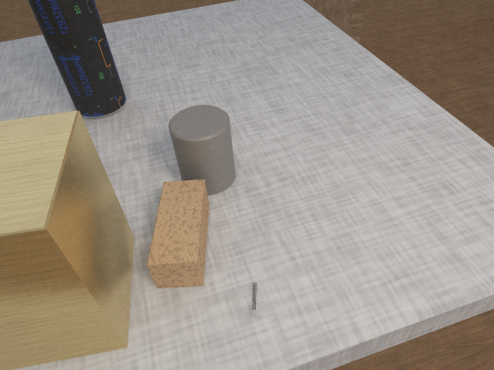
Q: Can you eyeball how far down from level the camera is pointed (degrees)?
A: 44
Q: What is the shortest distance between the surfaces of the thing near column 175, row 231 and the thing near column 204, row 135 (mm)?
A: 10
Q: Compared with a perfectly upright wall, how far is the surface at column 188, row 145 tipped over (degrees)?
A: 0
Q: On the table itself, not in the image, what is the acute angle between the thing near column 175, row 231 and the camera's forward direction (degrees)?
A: 2
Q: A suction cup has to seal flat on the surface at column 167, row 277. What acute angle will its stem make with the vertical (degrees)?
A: 90
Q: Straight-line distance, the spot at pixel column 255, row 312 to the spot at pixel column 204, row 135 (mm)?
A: 124
